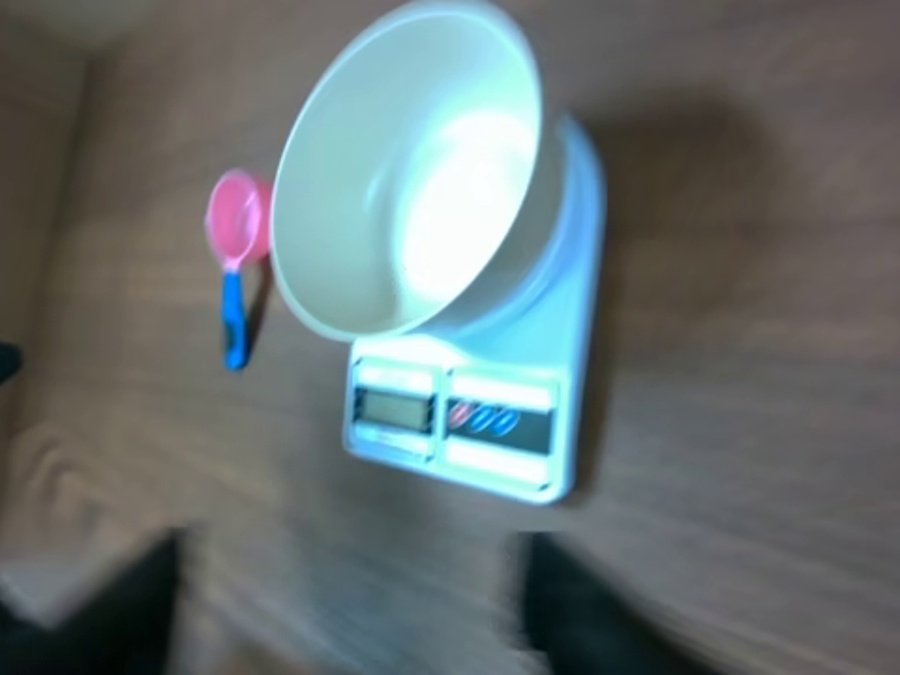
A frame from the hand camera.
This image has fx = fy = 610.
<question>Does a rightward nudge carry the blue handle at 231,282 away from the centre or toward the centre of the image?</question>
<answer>Toward the centre.</answer>
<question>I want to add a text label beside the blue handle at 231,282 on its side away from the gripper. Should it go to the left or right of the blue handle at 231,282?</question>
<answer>Left.</answer>
